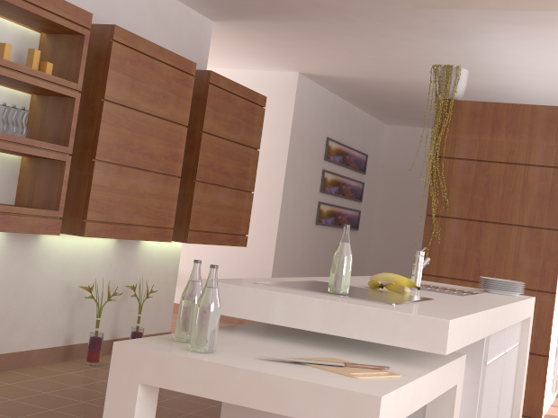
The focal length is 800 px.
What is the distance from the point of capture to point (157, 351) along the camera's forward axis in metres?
2.07

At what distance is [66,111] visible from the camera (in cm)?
430

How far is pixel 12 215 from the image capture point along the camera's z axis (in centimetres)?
397

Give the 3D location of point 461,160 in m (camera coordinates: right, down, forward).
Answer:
(1.22, -0.33, 5.28)

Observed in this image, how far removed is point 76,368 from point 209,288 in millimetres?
3038

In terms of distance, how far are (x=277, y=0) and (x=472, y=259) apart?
2164 mm

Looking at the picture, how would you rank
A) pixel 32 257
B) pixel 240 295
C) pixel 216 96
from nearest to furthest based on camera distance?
pixel 240 295
pixel 32 257
pixel 216 96

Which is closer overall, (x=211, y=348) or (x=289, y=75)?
(x=211, y=348)

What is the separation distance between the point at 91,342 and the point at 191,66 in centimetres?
187

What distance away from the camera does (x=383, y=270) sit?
33.9 feet

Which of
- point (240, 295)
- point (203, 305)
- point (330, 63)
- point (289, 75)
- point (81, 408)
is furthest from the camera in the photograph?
point (289, 75)

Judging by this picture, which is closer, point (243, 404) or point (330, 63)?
point (243, 404)

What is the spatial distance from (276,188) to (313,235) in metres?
1.03

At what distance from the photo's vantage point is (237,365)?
1999mm

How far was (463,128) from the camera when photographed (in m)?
5.29

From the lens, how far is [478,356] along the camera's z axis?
3.18m

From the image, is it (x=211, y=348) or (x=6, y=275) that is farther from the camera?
(x=6, y=275)

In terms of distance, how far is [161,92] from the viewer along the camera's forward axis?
4993mm

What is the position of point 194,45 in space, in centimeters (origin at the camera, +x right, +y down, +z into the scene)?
(-63, -122, 597)

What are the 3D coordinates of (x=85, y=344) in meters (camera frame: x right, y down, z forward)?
(-1.23, 0.86, 5.21)

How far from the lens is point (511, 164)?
5165mm

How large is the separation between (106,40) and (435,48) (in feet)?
8.70

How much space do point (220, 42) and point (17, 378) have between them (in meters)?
3.52
